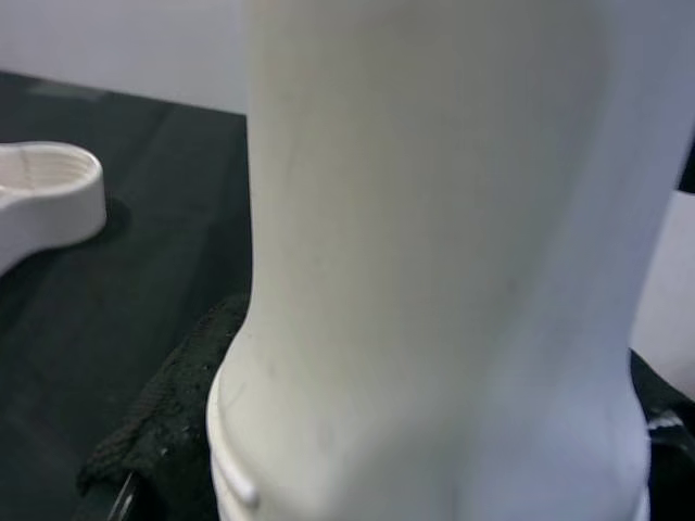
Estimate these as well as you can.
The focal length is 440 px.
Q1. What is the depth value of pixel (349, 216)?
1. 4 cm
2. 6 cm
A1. 2

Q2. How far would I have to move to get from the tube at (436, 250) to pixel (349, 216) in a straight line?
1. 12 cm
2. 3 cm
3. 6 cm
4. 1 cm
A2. 4

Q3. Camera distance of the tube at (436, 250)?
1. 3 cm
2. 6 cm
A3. 2

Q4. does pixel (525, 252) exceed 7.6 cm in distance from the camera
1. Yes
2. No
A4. 2

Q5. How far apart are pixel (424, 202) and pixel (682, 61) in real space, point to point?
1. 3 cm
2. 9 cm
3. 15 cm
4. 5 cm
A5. 1

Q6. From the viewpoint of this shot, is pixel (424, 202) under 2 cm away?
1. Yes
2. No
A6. 2

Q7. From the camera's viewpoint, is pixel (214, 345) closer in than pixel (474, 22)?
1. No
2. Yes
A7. 1

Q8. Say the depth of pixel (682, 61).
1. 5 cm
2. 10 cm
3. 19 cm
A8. 1

